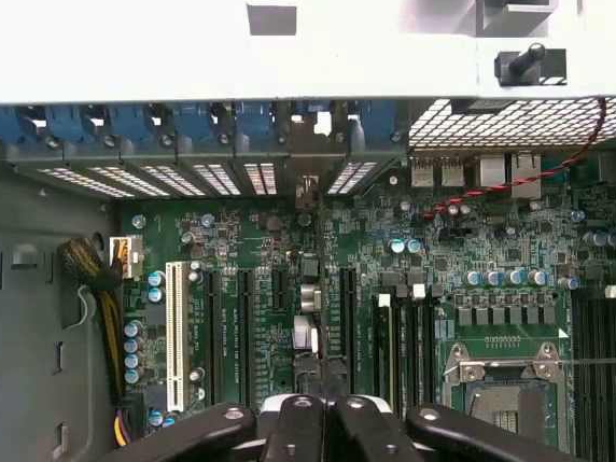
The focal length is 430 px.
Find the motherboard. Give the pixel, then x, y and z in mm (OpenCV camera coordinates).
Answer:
(457,249), at (91, 11, 262)

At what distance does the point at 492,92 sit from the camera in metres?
0.115

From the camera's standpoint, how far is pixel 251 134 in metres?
0.143

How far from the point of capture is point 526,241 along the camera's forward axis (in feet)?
0.870

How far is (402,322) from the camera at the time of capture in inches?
10.05

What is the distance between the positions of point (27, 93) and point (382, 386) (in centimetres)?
22.6

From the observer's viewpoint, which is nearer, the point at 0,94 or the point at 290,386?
the point at 0,94

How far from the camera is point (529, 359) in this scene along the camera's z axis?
260mm

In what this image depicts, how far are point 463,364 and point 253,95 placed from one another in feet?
0.700

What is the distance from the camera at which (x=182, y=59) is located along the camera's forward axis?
109mm

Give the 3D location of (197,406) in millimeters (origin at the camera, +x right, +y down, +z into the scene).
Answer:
(-66, 104, 246)

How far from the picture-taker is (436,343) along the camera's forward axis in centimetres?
25.8

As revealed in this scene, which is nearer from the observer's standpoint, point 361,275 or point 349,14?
point 361,275

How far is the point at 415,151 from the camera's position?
232mm

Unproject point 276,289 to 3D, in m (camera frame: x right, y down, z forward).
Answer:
(-0.019, 0.035, 0.250)

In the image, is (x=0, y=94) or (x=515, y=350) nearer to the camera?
(x=0, y=94)

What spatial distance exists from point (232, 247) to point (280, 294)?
4.1 cm

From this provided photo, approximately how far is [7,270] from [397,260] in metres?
0.199
